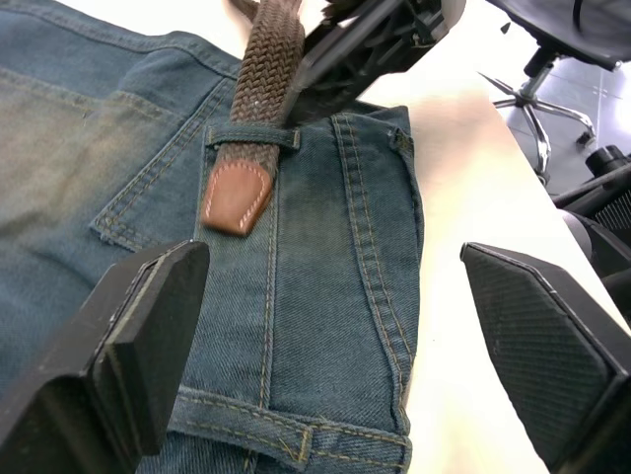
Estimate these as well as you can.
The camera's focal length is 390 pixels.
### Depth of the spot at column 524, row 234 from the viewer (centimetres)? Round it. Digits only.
23

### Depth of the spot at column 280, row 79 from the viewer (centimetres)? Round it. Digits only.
21

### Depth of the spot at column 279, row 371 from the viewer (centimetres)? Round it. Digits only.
14

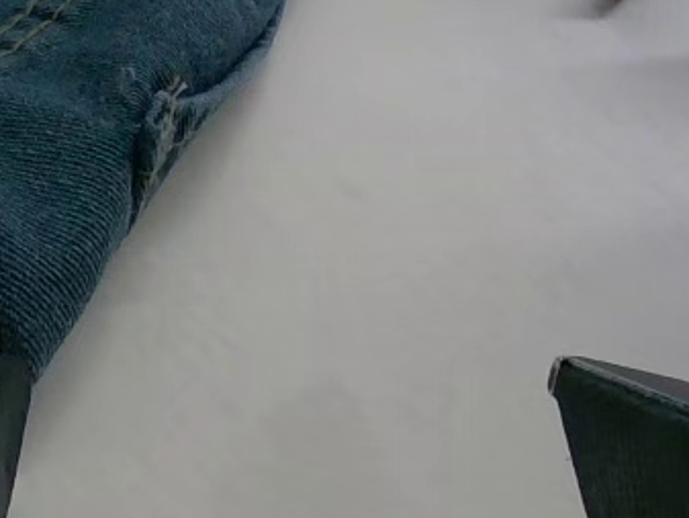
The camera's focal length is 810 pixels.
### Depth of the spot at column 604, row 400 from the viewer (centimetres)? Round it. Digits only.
9

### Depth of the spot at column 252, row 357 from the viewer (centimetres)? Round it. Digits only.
13

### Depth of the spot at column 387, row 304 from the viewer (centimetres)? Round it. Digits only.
15

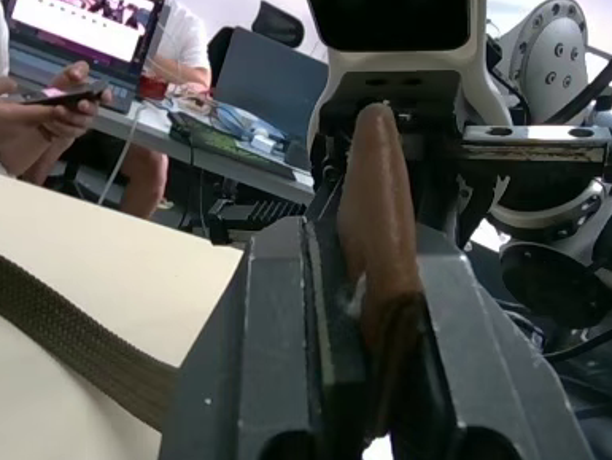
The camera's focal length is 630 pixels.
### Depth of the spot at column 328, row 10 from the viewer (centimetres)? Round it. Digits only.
17

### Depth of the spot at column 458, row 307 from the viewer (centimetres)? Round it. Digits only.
7

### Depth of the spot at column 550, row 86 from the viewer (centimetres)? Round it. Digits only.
29

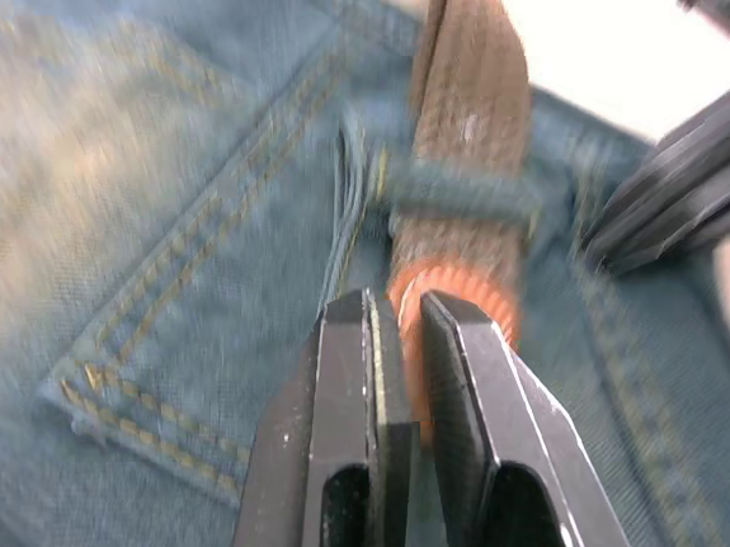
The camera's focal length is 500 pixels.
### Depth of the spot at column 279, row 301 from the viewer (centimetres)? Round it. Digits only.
11

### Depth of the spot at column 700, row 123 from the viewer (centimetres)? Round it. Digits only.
13

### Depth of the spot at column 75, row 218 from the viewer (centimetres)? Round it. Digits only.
10

